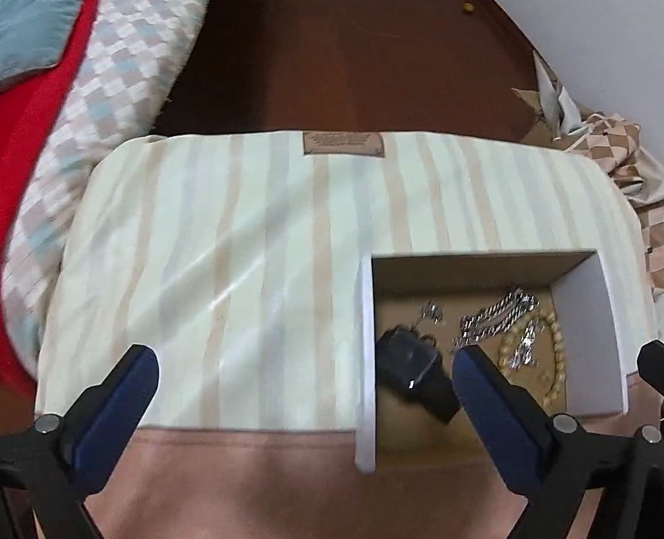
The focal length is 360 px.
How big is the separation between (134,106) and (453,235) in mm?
388

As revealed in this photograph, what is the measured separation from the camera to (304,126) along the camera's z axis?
90.3 centimetres

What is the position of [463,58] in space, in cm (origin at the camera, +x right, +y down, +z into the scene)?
(48.1, -73.0, 105.1)

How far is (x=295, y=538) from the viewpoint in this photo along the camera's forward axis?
199mm

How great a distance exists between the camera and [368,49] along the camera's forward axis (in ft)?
3.437

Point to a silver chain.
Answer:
(494,317)

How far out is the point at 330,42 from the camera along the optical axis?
105.9cm

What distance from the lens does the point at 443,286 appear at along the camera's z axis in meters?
0.249

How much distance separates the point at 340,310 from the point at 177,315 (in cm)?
12.2

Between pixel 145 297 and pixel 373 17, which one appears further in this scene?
pixel 373 17

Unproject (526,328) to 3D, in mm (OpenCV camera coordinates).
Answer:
(156, 49, 256)

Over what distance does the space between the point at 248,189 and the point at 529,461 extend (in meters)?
0.281

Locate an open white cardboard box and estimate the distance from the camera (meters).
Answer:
[367,331], 0.187 meters

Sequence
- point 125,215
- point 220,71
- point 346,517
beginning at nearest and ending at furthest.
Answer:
1. point 346,517
2. point 125,215
3. point 220,71

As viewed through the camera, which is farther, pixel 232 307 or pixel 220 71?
pixel 220 71

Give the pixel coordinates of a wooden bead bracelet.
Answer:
(556, 372)

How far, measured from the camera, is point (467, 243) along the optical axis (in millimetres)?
285

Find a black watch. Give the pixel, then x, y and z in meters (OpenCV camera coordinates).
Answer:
(418, 369), at (0.051, 0.059, 0.200)

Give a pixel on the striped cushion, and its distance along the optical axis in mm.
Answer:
(243, 255), 272 mm

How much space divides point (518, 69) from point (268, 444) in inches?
55.02

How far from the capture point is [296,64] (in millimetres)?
1007

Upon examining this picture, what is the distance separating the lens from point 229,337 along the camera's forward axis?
9.81 inches
